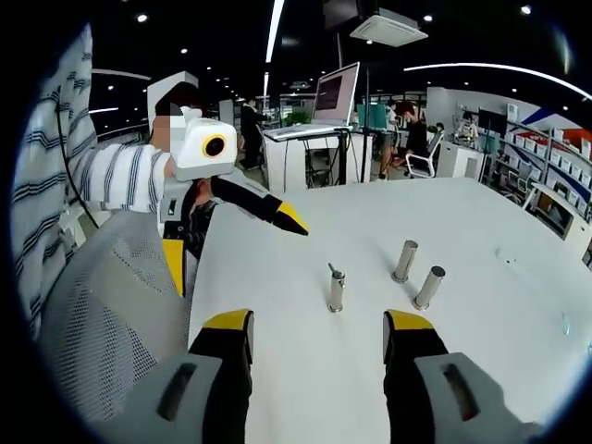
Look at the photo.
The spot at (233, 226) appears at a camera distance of 41.3 cm.
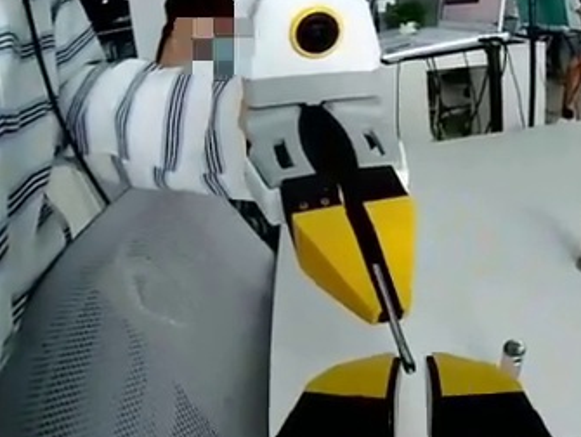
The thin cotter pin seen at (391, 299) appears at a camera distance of 11.9 cm.
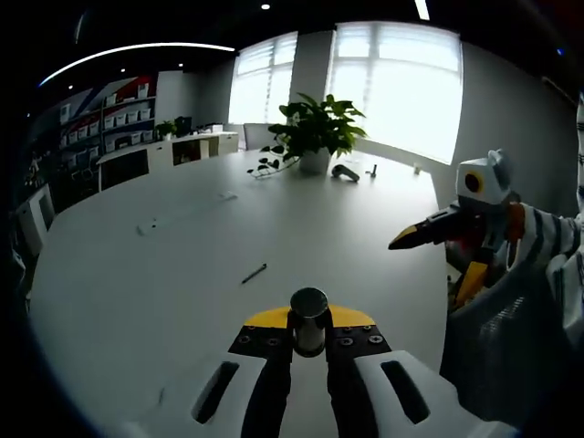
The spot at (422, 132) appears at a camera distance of 175.1 cm.
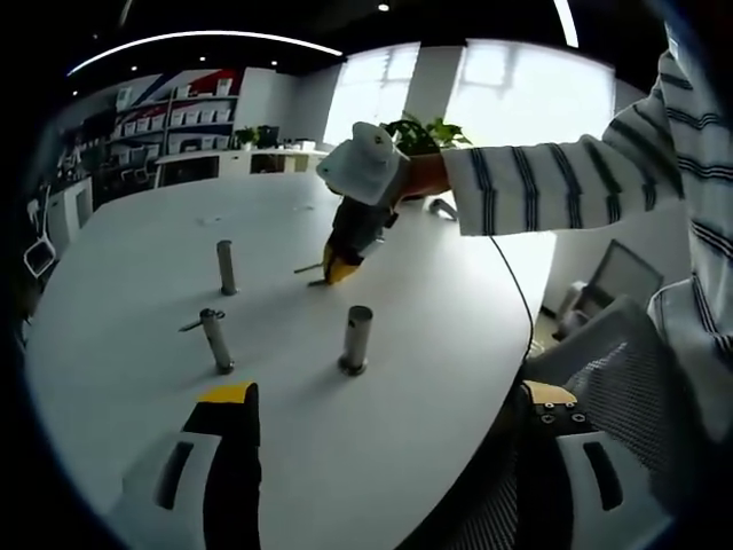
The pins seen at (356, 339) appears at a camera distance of 18.8 cm.
